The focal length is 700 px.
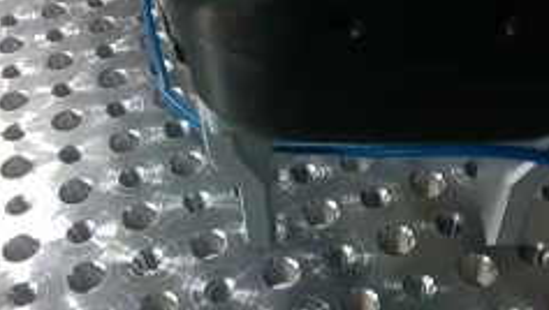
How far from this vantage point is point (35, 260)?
17.1 centimetres

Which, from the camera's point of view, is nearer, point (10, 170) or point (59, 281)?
point (59, 281)

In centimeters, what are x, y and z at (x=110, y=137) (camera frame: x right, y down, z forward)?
(-4.5, -0.5, 19.9)

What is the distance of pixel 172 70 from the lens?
0.22 metres

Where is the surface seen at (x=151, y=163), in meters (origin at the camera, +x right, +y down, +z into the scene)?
(-0.032, 0.002, 0.190)

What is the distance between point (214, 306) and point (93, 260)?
0.03m

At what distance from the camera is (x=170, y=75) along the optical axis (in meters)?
0.21

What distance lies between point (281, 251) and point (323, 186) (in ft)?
0.07

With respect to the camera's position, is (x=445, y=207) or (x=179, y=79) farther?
(x=179, y=79)

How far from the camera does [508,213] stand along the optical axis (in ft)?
0.48

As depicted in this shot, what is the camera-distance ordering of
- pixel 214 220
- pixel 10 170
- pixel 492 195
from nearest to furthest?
pixel 492 195 < pixel 214 220 < pixel 10 170

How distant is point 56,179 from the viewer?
19.0cm

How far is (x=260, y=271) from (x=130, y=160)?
0.05 metres

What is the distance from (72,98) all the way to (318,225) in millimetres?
88

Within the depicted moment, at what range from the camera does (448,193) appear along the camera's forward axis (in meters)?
0.17

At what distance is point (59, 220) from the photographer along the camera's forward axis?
0.587 feet

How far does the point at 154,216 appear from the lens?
0.18 meters

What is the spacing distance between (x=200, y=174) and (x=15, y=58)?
0.08m

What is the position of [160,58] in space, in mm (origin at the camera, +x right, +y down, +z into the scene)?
(-34, -29, 219)

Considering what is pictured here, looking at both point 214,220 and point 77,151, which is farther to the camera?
point 77,151

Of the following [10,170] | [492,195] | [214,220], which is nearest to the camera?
[492,195]

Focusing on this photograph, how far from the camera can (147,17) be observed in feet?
0.77
